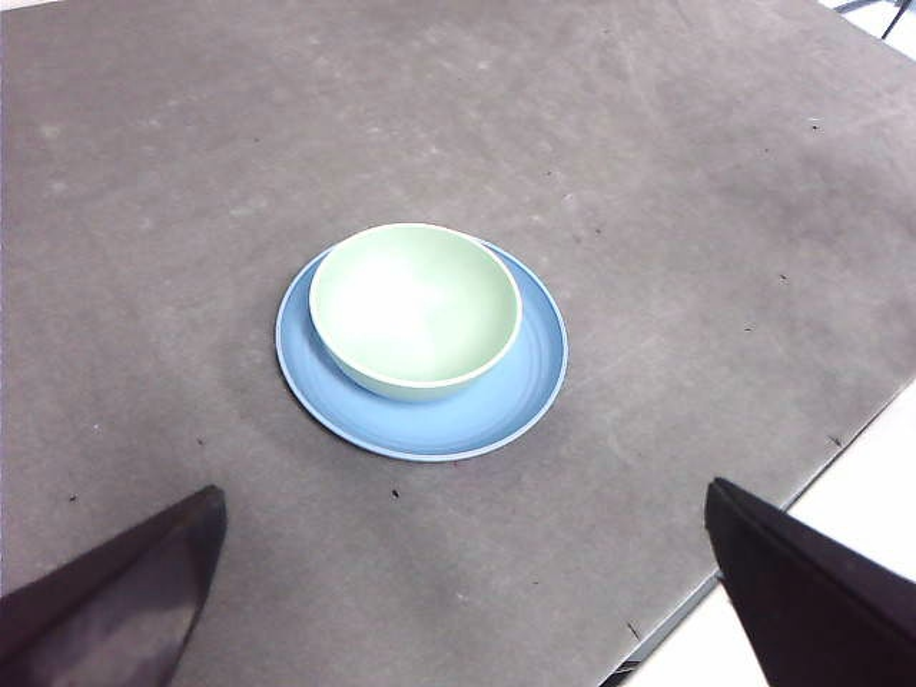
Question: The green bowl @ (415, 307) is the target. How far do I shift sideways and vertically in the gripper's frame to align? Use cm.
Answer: Move 4.0 cm to the left and 7.1 cm down.

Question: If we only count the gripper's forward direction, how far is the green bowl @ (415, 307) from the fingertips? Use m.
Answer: Close to 0.354 m.

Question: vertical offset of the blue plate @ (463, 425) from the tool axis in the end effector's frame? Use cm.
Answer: It's 13.0 cm down.

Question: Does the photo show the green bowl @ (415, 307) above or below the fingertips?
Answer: In the photo, the green bowl @ (415, 307) is above the fingertips.

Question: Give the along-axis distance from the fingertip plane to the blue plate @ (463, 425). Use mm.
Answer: Roughly 279 mm.

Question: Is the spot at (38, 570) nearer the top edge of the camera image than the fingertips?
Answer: No.

